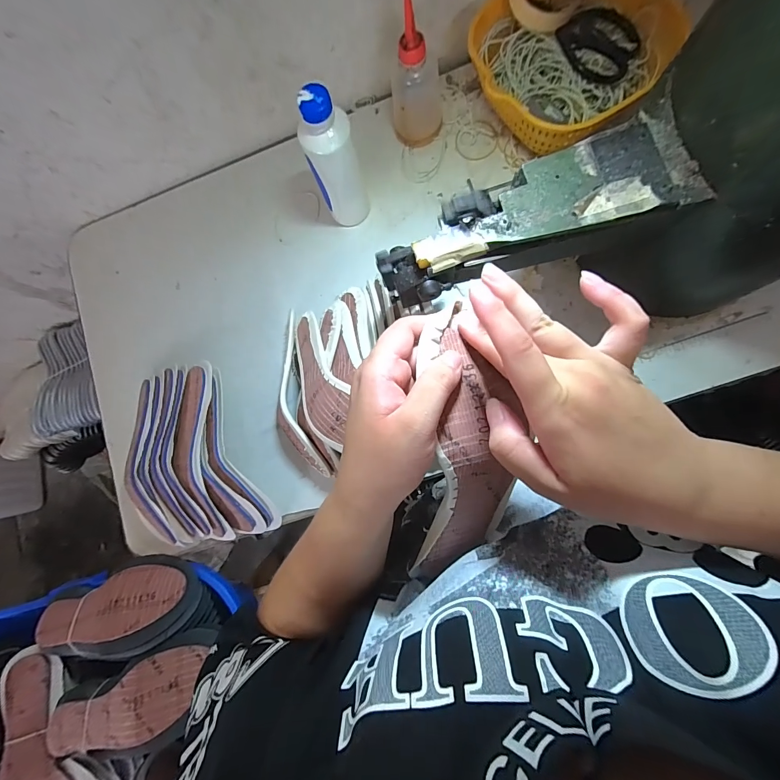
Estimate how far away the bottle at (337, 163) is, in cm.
42.3
